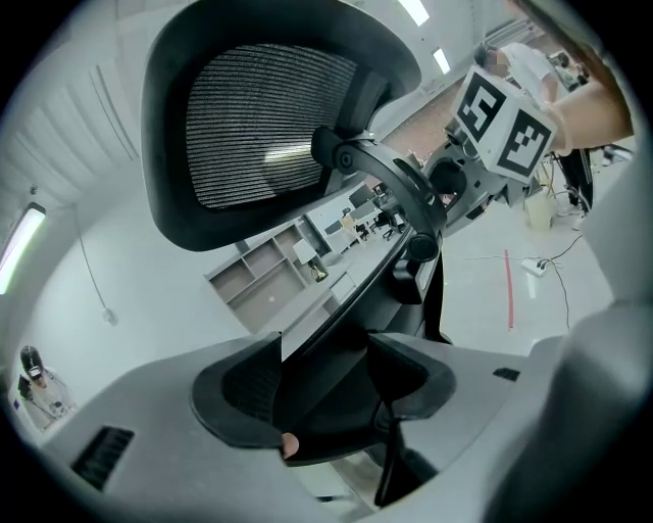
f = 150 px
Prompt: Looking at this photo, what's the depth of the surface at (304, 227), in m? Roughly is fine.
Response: ~4.74 metres.

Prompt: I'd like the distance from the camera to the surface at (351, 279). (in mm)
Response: ~1252 millimetres.

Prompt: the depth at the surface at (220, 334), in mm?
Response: ~1015 millimetres.

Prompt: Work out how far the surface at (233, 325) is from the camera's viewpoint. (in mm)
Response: ~1077 millimetres.

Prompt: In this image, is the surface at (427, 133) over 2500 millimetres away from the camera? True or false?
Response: True.

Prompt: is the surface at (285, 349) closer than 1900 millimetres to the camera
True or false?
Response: True.

